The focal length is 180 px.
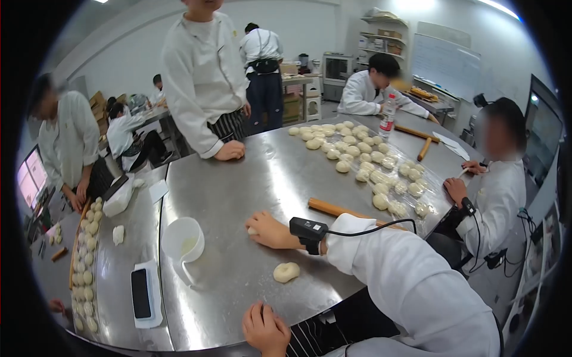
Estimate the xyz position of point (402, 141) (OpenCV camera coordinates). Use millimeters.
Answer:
(712, -262, 1025)

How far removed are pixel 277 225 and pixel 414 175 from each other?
53.0 centimetres

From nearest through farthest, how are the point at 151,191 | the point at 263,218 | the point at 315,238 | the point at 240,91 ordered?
the point at 315,238 < the point at 263,218 < the point at 151,191 < the point at 240,91

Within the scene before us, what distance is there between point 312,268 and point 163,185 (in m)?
0.640

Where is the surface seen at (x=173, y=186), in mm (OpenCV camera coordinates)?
(-465, 20, 599)

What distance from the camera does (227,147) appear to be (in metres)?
0.682

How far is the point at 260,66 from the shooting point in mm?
1408

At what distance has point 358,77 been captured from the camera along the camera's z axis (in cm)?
102.9

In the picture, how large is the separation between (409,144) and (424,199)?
663 millimetres

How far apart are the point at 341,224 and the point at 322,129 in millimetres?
621

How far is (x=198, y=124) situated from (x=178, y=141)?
5.731 feet

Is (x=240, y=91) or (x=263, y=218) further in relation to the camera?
(x=240, y=91)

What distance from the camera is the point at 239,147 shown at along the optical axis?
0.690 metres

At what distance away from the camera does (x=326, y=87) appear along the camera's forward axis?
3194 mm

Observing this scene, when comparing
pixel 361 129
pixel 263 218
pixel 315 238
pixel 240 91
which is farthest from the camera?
pixel 361 129

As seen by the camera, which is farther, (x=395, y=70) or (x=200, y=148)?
(x=395, y=70)

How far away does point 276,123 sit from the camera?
1.938 meters

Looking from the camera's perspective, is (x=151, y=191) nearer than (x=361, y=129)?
Yes

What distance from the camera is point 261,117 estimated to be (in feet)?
6.071

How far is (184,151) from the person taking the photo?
1.845 m

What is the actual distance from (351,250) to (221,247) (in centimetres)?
31.6

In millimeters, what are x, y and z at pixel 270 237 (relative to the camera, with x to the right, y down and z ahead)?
(-52, 124, 390)

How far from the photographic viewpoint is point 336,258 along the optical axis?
0.299 meters
